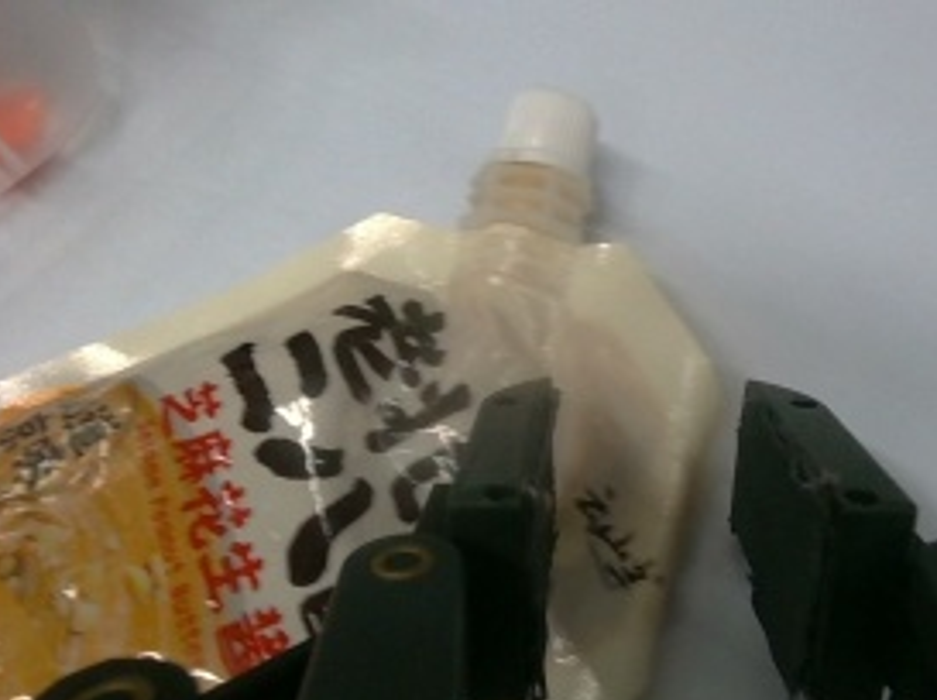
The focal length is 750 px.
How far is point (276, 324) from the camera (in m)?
0.125
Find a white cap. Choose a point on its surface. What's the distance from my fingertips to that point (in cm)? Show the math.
Where the fingertips would meet: pixel (630, 454), depth ≈ 11.2 cm
White cap: pixel (544, 121), depth ≈ 12.5 cm
Forward = object depth − fingertip depth = 12.5 − 11.2 = 1.3 cm
Right of the fingertips ≈ -1.4 cm
Down from the fingertips ≈ -5.5 cm
Straight-line distance = √(forward² + right² + down²) = √(1.3² + (-1.4)² + (-5.5)²) = 5.8 cm
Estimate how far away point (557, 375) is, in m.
0.114
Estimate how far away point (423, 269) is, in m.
0.128
